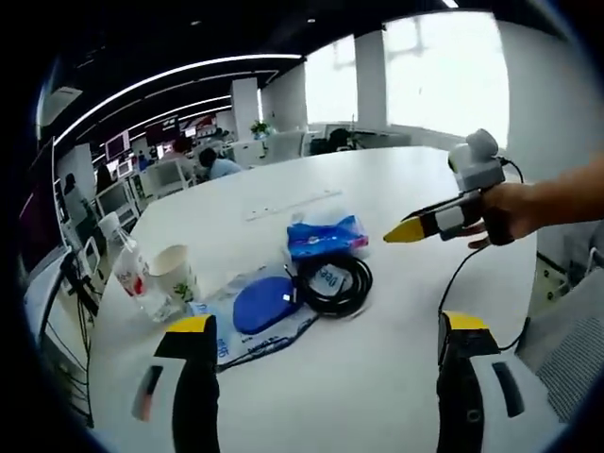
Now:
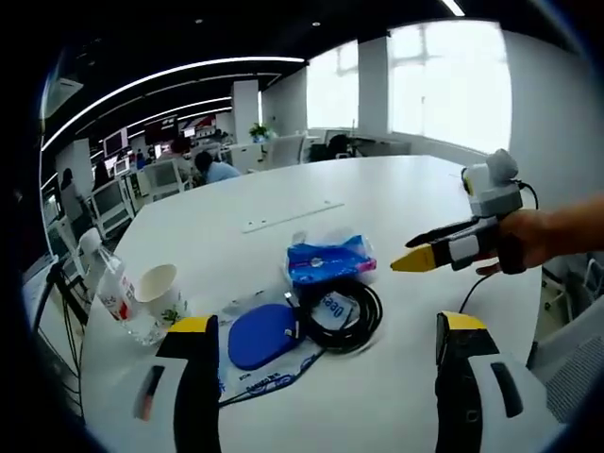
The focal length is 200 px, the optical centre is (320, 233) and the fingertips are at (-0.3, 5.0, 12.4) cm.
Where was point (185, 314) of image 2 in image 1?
[194, 288]
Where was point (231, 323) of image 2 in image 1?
[236, 295]
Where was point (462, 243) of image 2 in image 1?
[448, 214]
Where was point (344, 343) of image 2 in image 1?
[338, 309]
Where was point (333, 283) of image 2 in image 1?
[328, 256]
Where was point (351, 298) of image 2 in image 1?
[344, 269]
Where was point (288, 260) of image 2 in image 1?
[287, 238]
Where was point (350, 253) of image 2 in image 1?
[344, 231]
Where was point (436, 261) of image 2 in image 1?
[425, 232]
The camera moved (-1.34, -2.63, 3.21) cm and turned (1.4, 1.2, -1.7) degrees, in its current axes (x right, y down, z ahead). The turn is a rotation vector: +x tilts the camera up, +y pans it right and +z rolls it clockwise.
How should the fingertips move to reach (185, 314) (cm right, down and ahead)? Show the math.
Same point in image 1: (194, 288)
Lens distortion: too large to triangulate
Depth ≈ 20.9 cm
Right of the camera ≈ -18.3 cm
Down from the camera ≈ 11.1 cm
Offset = (right, down, depth) - fingertips = (-18.3, 11.1, 20.9) - (-0.3, 5.0, 12.4) = (-18.0, 6.1, 8.5) cm
If I closed now, would that point be between the fingertips? no
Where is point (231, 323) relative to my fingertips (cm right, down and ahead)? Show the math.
Same point in image 1: (236, 295)
Lens distortion: too large to triangulate
Depth ≈ 22.5 cm
Right of the camera ≈ -11.7 cm
Down from the camera ≈ 11.8 cm
Offset = (right, down, depth) - fingertips = (-11.7, 11.8, 22.5) - (-0.3, 5.0, 12.4) = (-11.4, 6.8, 10.1) cm
If I closed now, would that point be between the fingertips? no
